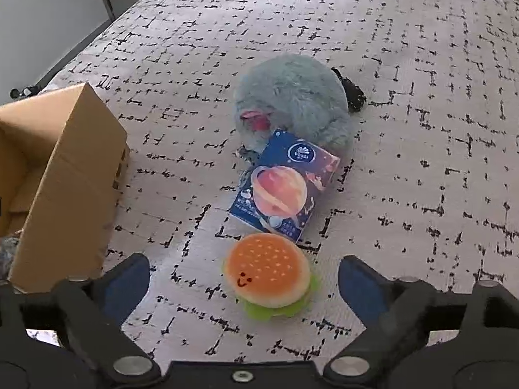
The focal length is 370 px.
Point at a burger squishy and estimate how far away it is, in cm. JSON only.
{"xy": [269, 275], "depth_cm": 22.2}
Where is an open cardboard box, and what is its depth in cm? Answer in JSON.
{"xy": [69, 161], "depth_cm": 26.8}
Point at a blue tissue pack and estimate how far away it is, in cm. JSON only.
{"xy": [284, 191], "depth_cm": 25.5}
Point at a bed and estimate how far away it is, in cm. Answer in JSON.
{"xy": [430, 53], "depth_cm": 37.3}
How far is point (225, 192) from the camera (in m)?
0.314
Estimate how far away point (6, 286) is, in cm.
7.9
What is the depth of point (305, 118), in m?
0.267
